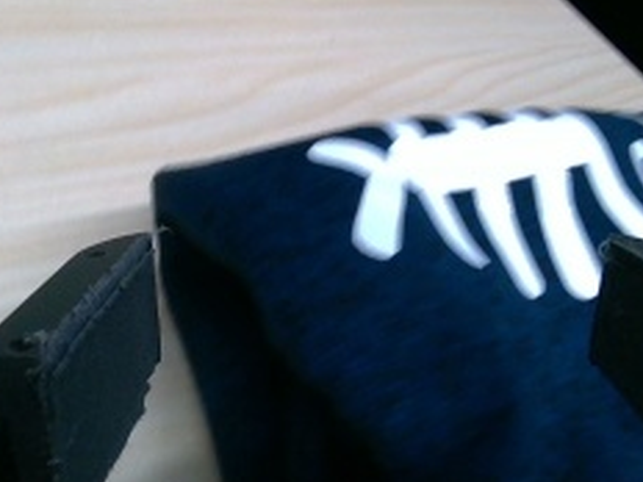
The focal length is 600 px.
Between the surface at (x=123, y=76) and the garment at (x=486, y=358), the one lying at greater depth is the surface at (x=123, y=76).
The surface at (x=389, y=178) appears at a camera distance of 13.9 cm.
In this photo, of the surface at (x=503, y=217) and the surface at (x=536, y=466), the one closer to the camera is the surface at (x=536, y=466).
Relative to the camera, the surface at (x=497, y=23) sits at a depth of 33.0 cm.
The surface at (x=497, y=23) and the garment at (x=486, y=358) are 26.1 cm apart.
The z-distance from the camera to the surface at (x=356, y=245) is 12.4 cm.
